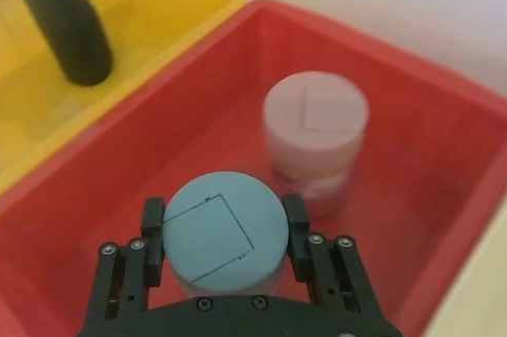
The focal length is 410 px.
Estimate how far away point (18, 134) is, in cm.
34.2
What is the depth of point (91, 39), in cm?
34.4
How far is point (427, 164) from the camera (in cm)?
27.4
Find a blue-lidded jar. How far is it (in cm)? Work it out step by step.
Location: (222, 229)
Edges: (163, 232), (288, 232)
Size in pixels = 288 - 163 = 125 px
Actual size ≈ 4.6 cm
Depth = focal length · actual size / size in pixels = 410 · 4.6 / 125 = 15.1 cm
